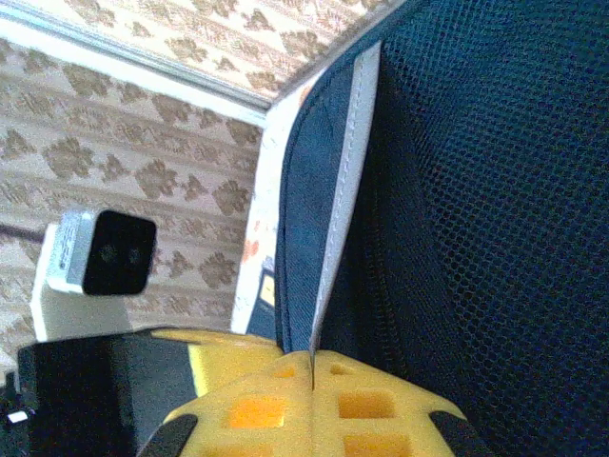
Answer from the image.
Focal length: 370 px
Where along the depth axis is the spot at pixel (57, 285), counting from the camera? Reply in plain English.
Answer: Seen from the camera, the spot at pixel (57, 285) lies at a depth of 16.9 cm.
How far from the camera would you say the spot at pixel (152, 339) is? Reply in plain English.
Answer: The distance from the camera to the spot at pixel (152, 339) is 14.9 cm.
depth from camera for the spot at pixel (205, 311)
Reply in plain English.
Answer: The camera sees the spot at pixel (205, 311) at a depth of 68.5 cm.
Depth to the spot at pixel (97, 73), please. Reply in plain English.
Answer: The camera's distance to the spot at pixel (97, 73) comes out to 61.0 cm.
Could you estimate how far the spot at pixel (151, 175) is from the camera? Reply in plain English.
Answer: The depth of the spot at pixel (151, 175) is 64.8 cm.
